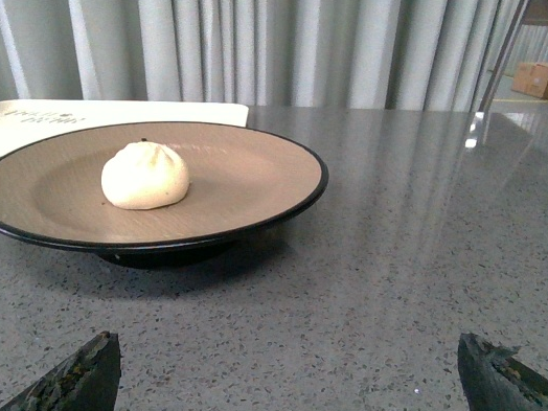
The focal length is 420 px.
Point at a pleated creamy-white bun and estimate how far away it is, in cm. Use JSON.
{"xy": [146, 176], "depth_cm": 26.5}
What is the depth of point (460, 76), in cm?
66.2
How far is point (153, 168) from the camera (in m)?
0.266
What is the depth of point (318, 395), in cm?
17.6
